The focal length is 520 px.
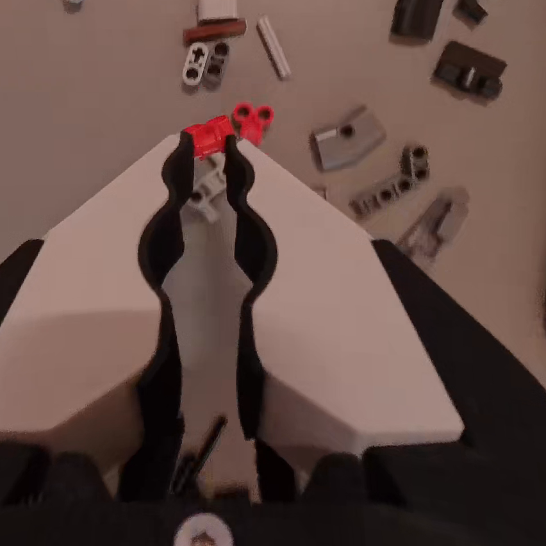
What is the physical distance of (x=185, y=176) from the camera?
0.12 metres

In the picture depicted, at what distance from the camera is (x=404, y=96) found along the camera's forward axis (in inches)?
7.86

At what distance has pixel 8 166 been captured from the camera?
0.19 metres

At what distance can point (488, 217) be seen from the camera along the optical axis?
0.715 feet

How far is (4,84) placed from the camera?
0.18 metres

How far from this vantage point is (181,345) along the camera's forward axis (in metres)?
0.22

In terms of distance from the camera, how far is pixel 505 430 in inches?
2.84

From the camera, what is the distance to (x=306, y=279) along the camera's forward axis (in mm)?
89

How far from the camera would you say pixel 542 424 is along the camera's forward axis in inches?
2.90
